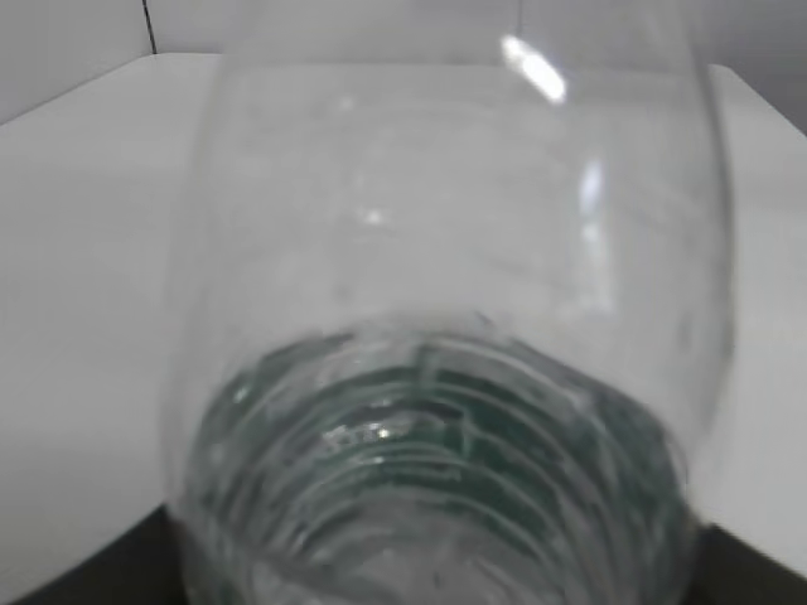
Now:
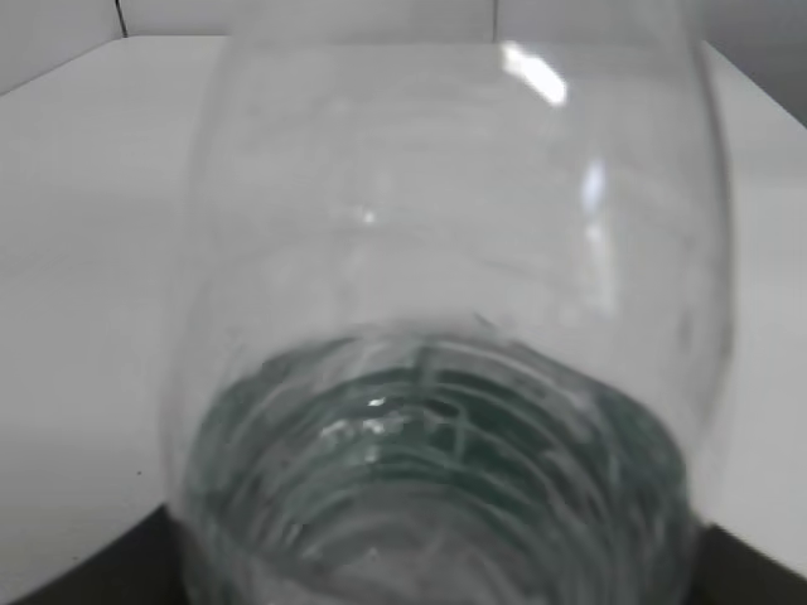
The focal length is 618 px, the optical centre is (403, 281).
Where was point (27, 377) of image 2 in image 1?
[54, 385]
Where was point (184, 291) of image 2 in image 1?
[209, 305]
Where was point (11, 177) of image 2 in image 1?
[42, 187]
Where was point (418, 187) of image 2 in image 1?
[440, 207]
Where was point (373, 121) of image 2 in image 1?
[397, 141]
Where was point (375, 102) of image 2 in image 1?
[398, 122]
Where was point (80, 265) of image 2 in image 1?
[108, 276]
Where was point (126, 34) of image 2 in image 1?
[155, 52]
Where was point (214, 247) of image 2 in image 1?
[240, 262]
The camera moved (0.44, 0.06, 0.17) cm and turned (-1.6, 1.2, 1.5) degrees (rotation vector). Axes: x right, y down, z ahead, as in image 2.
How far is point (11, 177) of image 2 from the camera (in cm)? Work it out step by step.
Match in image 1: (42, 187)
Lens distortion: small
Without the rotation = (42, 187) rotated by (1.6, -1.2, -1.5) degrees = (20, 178)
Shift in x = 20 - 11 = 9 px, too small to triangulate
Estimated depth ~ 36.0 cm
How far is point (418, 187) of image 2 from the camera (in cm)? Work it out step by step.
Match in image 1: (440, 207)
Lens distortion: small
Without the rotation = (440, 207) rotated by (1.6, -1.2, -1.5) degrees = (425, 189)
Shift in x = 425 - 418 = 7 px, too small to triangulate
Estimated depth ~ 33.6 cm
